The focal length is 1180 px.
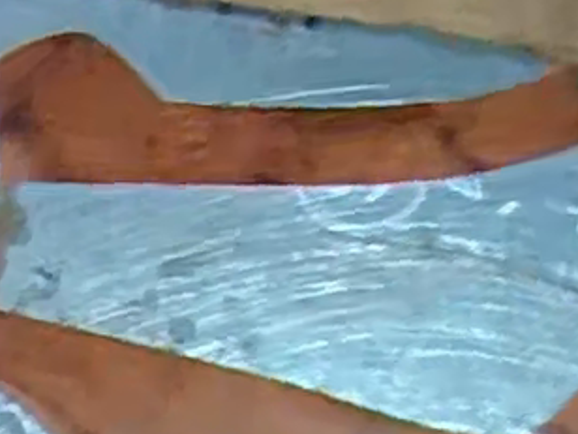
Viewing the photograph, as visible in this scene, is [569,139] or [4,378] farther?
[569,139]

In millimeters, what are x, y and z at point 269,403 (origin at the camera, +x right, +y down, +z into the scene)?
(-7, 63, 401)

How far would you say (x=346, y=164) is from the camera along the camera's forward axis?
44.9cm

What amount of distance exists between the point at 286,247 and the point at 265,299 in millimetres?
22

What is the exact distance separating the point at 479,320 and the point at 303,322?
0.06 m

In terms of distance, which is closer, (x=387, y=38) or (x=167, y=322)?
(x=167, y=322)

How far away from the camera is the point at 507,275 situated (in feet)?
1.42

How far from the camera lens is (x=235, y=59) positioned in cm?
45.9

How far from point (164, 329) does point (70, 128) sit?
0.09 m

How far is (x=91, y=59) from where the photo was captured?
0.46 metres

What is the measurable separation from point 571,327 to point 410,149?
0.09 metres

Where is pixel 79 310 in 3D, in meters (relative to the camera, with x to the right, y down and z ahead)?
(-0.075, 0.034, 0.416)

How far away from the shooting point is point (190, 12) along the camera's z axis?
18.67 inches

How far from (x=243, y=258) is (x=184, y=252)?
0.070 feet

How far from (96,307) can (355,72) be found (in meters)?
0.14

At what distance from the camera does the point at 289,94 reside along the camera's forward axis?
1.507 ft

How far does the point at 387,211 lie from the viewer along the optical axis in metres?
0.44

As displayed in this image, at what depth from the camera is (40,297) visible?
1.374 ft

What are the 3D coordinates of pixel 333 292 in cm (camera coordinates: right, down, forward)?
(1.6, 2.7, 42.6)

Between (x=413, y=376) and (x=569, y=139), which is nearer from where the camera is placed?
(x=413, y=376)

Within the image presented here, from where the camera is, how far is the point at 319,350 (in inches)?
16.38
